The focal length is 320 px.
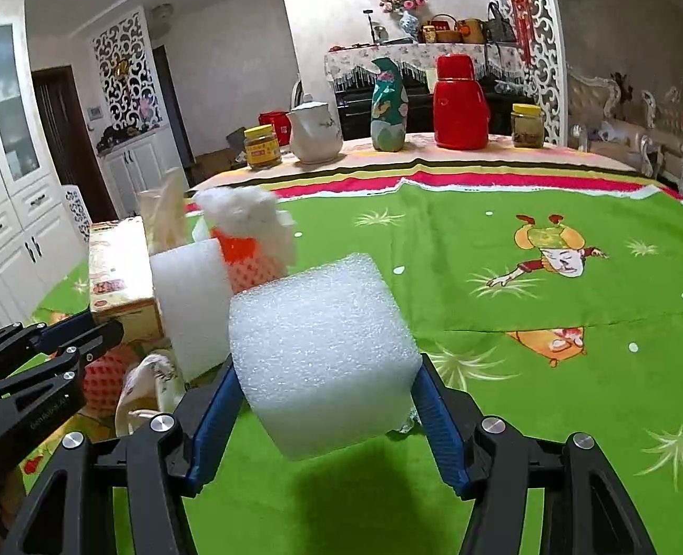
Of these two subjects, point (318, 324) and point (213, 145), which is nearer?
point (318, 324)

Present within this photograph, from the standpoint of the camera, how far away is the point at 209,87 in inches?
129.14

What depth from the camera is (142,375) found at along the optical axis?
162mm

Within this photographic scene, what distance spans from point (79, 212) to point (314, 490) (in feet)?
7.980

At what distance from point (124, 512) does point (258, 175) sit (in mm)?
711

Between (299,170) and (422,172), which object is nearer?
(422,172)

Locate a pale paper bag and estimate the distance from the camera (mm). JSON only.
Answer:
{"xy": [145, 391], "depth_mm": 160}

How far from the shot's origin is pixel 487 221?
379 mm

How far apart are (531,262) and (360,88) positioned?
7.394ft

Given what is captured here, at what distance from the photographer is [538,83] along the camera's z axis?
1766mm

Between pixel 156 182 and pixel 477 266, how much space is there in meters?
3.367

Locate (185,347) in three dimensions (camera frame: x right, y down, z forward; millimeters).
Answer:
(-100, 46, 189)

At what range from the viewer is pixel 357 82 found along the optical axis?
6.757 feet

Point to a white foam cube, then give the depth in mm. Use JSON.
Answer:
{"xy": [321, 349], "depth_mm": 102}

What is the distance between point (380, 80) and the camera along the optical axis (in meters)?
0.684

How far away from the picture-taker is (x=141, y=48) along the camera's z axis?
2238 mm

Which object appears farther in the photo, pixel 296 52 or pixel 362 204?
pixel 296 52

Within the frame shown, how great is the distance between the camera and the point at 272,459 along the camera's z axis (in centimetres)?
17.3

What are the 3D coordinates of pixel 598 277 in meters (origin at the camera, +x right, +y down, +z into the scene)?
(0.263, -0.001, 0.255)
